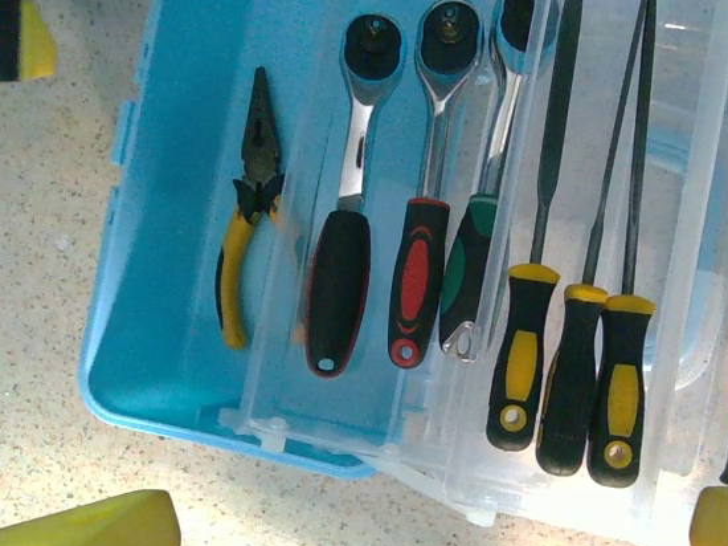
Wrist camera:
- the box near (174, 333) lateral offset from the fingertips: Left: 0.147 meters
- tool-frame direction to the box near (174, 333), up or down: Down
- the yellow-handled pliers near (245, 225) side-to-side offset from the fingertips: Left: 0.105 meters
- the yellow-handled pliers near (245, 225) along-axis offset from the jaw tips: 0.220 meters
